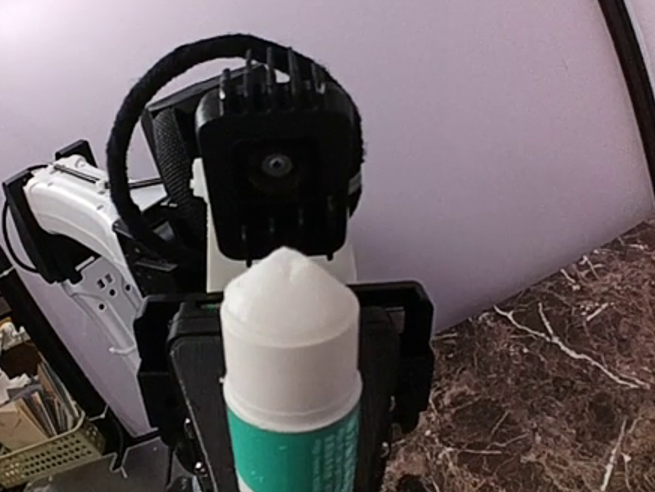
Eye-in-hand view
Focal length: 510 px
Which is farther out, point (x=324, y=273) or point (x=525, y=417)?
point (x=525, y=417)
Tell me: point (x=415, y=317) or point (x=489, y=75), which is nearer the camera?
point (x=415, y=317)
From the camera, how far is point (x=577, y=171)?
72.6 centimeters
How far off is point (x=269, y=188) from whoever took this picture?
12.4 centimeters
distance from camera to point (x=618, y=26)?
64.9 centimeters
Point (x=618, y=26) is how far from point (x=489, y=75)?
23.8 centimeters
